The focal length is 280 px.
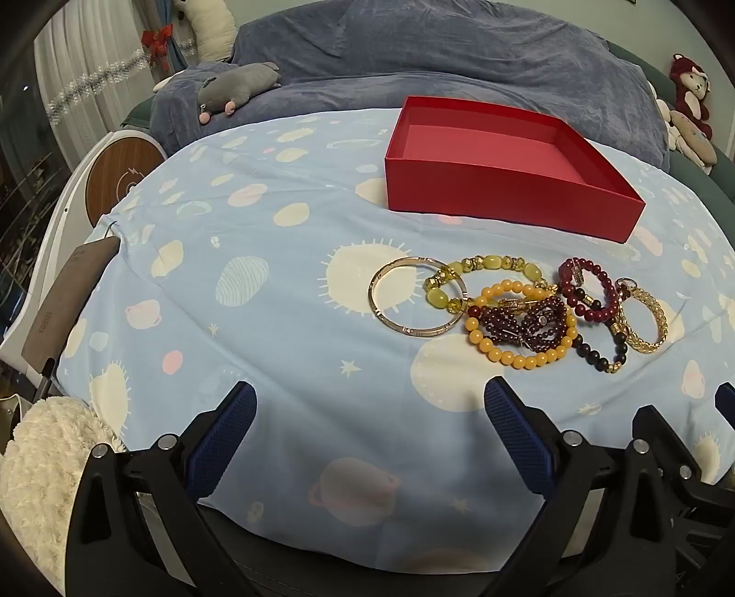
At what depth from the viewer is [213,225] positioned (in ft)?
0.807

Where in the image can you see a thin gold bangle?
[383,280]

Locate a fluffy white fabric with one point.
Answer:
(41, 468)

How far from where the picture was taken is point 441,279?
0.576 feet

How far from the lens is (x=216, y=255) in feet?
0.708

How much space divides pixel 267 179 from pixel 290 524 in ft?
1.051

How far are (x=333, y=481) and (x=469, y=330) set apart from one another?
105 millimetres

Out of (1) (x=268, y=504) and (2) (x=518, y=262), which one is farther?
(2) (x=518, y=262)

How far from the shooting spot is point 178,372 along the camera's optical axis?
0.151 metres

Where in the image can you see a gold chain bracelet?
[652, 340]

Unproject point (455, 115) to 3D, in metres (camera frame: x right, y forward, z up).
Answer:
(0.127, 0.334, 0.267)

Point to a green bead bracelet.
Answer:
[491,262]

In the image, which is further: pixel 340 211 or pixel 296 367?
pixel 340 211

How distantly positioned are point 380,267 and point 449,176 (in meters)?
0.087

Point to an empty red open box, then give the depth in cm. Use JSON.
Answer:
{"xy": [505, 202], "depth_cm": 19.5}

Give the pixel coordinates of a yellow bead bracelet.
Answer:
(519, 361)

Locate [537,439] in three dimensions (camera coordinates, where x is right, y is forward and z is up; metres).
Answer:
(0.051, 0.065, -0.042)

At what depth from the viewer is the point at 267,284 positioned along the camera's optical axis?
190mm

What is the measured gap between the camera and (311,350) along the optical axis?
15.5 cm

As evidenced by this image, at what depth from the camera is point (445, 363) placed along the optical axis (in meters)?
0.143

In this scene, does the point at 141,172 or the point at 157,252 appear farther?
the point at 141,172

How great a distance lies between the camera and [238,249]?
0.218 m

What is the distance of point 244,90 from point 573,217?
1197mm
